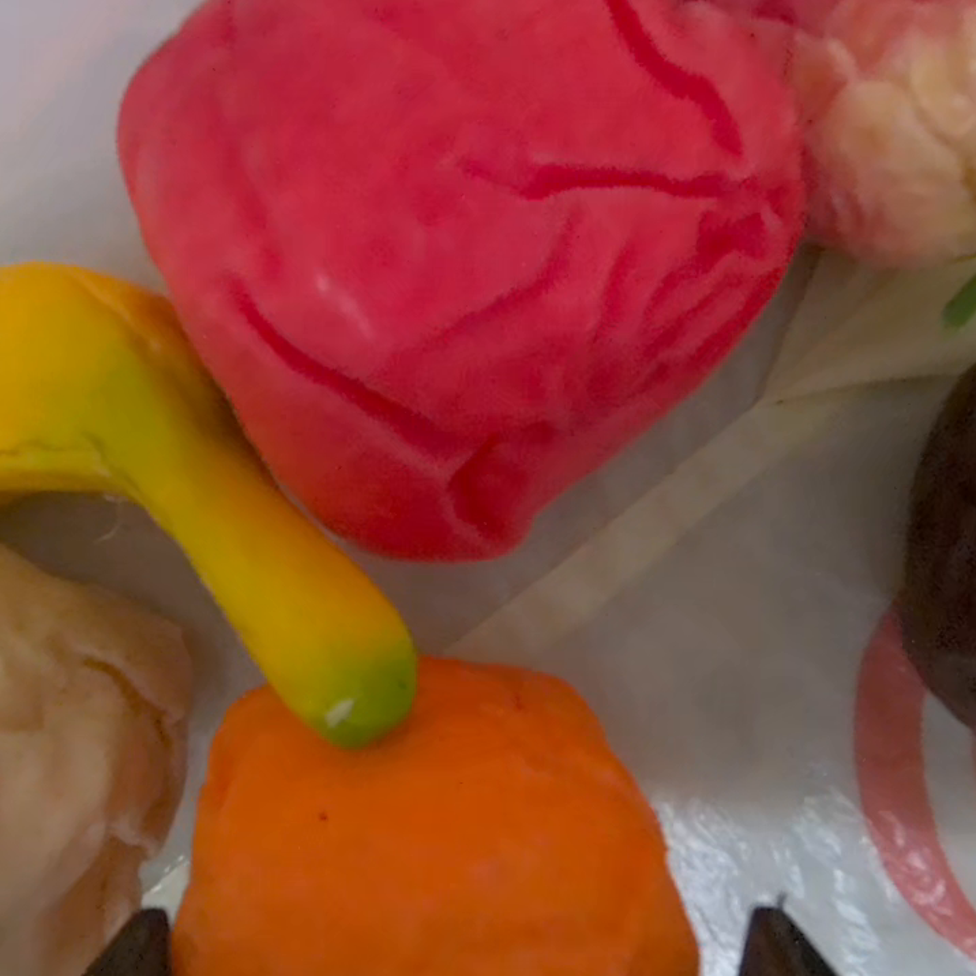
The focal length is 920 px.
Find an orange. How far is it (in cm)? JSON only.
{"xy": [431, 935], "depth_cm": 7.8}
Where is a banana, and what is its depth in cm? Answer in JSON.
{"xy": [22, 379], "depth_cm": 10.7}
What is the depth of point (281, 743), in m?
0.09
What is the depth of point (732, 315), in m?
0.09
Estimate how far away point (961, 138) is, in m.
0.10
